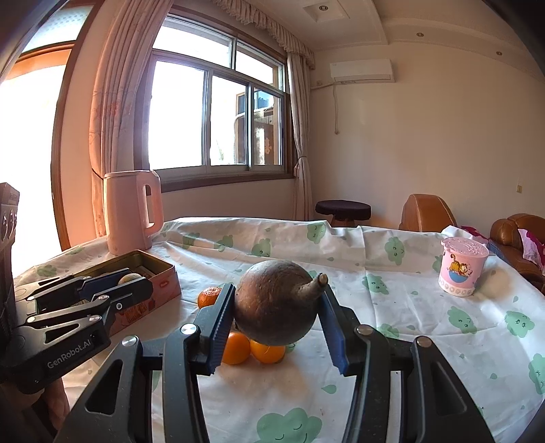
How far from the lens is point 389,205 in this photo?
2.161 metres

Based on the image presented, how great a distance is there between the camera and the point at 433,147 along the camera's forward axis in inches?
65.92

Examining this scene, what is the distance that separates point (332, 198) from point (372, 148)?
2.649ft

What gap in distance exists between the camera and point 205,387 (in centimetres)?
15.1

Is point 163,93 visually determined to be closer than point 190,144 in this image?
Yes

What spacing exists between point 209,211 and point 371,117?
209.6 cm

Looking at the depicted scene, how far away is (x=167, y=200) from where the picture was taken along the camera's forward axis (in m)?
1.267

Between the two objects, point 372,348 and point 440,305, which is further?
point 440,305

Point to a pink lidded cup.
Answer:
(461, 271)

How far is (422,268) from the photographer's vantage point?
13.70 inches

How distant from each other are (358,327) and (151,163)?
4.882 ft

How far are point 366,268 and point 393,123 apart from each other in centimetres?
232.9

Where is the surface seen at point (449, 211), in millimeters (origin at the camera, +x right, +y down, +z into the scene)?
(1124, -151, 996)

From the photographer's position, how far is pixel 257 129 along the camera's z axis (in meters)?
1.967

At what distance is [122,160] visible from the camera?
883 mm

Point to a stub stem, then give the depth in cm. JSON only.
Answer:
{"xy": [310, 289], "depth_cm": 9.2}

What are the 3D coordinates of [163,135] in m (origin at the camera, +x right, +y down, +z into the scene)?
(-0.782, -0.694, 1.195)

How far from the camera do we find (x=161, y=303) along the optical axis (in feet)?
0.894

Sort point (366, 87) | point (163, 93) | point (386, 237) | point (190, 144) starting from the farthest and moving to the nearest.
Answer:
point (366, 87)
point (190, 144)
point (163, 93)
point (386, 237)
